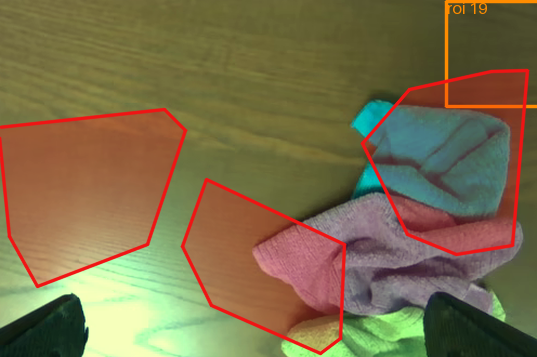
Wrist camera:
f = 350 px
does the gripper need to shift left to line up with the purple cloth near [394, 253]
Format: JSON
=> {"value": false}
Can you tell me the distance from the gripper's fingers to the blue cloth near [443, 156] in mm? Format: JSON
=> {"value_mm": 349}
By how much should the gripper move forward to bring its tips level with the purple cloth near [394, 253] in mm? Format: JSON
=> {"value_mm": 212}
